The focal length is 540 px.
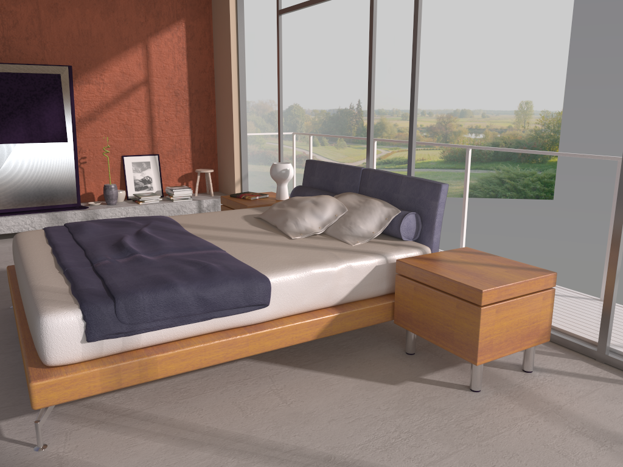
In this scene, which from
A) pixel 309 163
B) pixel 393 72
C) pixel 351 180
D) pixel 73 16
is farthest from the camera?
pixel 393 72

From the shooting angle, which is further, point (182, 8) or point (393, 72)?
point (393, 72)

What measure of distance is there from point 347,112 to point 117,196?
1775 cm

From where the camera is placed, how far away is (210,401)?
264cm

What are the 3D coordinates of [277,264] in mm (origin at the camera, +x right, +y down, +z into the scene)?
(-187, 170, 2930)

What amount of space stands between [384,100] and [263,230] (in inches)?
793

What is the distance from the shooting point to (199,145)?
23.7 feet

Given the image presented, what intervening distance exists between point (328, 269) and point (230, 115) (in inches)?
173

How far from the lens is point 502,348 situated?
2.69 metres

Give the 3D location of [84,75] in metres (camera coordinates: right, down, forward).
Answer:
(-2.67, -1.86, 6.35)

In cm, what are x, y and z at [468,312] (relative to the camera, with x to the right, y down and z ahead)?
(76, 39, 262)

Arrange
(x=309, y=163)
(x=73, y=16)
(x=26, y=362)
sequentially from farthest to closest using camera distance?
1. (x=73, y=16)
2. (x=309, y=163)
3. (x=26, y=362)

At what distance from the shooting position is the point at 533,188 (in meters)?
22.7

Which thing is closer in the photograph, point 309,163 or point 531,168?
point 309,163

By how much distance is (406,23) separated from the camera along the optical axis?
21980 millimetres

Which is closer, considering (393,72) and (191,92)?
(191,92)

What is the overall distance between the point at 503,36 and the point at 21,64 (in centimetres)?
2011

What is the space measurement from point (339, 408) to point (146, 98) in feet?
17.6

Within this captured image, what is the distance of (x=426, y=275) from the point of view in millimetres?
2849

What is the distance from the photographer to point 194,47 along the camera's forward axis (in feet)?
22.8

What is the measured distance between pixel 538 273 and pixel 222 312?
63.9 inches

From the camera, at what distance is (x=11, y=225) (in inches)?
226

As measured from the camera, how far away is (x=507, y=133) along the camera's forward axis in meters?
22.4
